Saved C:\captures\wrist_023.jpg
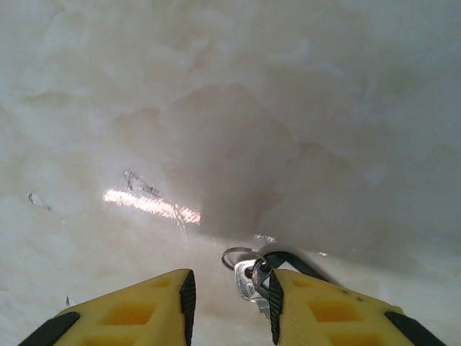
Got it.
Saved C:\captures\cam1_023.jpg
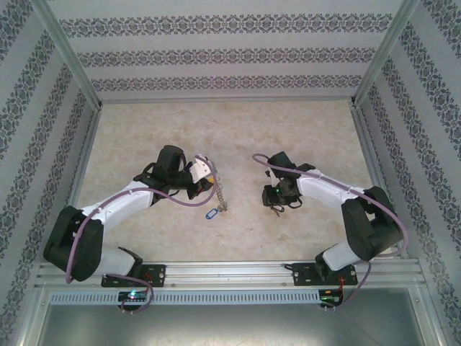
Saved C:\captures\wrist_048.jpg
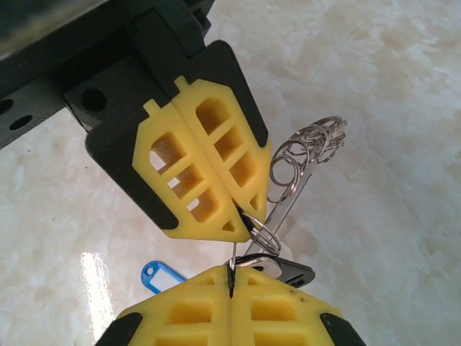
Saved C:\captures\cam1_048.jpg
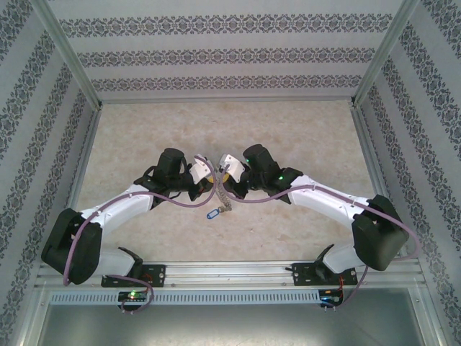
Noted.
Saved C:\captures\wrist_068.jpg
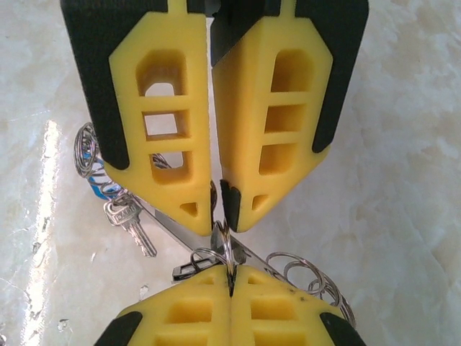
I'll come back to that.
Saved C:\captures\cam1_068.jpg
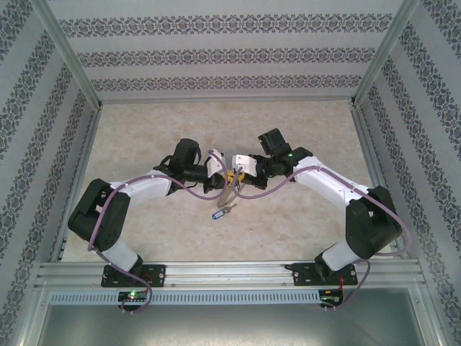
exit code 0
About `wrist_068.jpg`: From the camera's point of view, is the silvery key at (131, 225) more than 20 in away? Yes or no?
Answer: no
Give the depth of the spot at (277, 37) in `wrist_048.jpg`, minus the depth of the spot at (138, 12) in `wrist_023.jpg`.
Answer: 9.9 in
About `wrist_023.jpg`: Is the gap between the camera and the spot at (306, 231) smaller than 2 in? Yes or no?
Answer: no
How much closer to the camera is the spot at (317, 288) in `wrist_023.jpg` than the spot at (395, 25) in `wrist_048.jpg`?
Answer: 10.8 in
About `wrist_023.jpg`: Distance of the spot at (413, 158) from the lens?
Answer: 3.6 in
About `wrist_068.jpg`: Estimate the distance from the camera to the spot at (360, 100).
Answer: 10.8 in
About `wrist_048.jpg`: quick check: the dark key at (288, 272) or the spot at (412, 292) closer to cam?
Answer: the dark key at (288, 272)
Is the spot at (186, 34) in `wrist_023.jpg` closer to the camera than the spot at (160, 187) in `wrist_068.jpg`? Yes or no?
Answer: no
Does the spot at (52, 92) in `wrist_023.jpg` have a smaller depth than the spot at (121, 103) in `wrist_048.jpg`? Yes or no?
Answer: no
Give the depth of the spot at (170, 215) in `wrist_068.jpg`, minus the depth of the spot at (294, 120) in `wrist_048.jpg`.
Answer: -8.5 in
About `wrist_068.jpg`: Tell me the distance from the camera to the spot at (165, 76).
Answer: 3.0 in
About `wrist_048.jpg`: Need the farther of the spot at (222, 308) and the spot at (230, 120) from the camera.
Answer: the spot at (230, 120)
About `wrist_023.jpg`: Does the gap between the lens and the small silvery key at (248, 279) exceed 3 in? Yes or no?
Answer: yes
